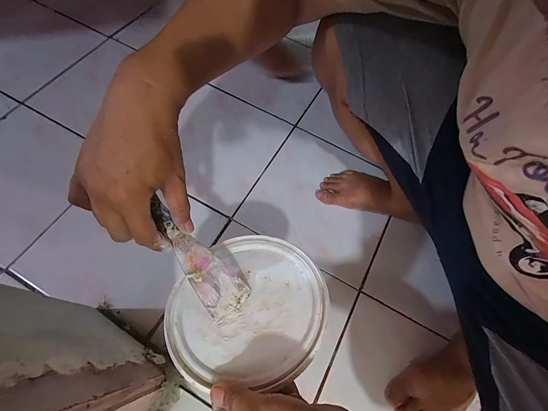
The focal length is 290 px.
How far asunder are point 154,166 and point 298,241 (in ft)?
1.37

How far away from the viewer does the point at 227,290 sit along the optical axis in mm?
318

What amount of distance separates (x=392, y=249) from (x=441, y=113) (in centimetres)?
35.2

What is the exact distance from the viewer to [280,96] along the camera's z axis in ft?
2.63

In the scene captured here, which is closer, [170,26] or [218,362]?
[170,26]

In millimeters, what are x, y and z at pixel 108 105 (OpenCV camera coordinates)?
(-130, -78, 225)

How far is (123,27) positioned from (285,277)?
942 mm

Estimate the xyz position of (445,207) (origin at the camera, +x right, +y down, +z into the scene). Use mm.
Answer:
(225, 2, 373)

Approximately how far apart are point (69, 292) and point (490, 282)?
65.9 centimetres

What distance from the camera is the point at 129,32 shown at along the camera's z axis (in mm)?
865

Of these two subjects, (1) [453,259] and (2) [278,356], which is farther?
(1) [453,259]

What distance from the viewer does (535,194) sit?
212 mm

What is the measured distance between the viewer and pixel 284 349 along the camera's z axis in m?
0.29

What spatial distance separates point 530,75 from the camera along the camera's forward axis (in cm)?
20.3

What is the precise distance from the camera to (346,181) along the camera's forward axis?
646 mm

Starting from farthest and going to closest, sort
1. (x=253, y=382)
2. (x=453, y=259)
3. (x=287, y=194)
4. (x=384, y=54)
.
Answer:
(x=287, y=194) → (x=453, y=259) → (x=384, y=54) → (x=253, y=382)

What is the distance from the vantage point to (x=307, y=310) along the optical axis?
1.023 ft

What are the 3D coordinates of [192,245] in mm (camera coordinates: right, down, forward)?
(-87, 43, 307)

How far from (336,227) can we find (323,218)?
0.04 m

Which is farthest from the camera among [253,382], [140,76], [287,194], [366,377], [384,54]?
[287,194]

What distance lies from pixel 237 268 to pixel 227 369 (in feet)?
0.37

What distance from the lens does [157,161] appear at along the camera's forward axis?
0.766 feet

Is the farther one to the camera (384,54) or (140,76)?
(384,54)
